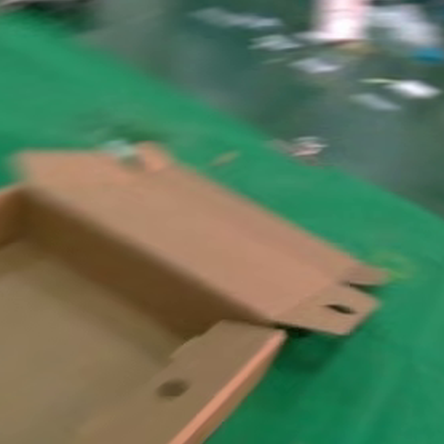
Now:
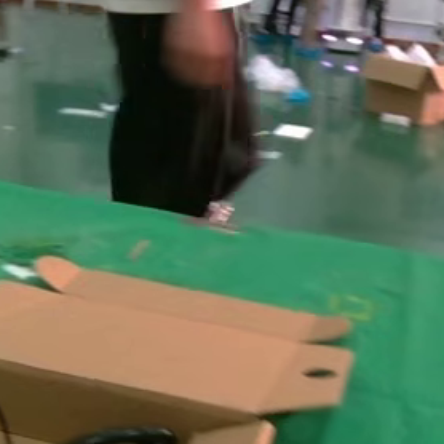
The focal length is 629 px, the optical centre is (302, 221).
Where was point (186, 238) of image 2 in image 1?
[270, 161]
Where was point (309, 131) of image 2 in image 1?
[429, 92]
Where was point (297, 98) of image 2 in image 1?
[430, 56]
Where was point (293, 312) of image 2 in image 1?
[340, 252]
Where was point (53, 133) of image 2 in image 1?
[190, 29]
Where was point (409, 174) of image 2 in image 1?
out of view
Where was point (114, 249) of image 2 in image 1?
[205, 153]
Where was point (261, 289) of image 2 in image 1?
[320, 225]
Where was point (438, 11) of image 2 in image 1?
out of view
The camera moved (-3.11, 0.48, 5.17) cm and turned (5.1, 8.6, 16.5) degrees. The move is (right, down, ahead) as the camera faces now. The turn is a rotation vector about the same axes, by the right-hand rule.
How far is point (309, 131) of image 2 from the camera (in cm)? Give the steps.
Match in image 1: (429, 92)
Lens distortion: small
With the camera's turn undone = (429, 92) rotated by (-5.1, -8.6, -16.5) degrees = (300, 134)
Shift in x = 300 − 309 = -9 px, too small to triangulate
Estimated depth ≈ 373.6 cm
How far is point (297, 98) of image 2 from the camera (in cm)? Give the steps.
Match in image 1: (430, 56)
Lens distortion: small
With the camera's turn undone = (430, 56) rotated by (-5.1, -8.6, -16.5) degrees = (291, 101)
Shift in x = 291 − 297 = -6 px, too small to triangulate
Estimated depth ≈ 433.3 cm
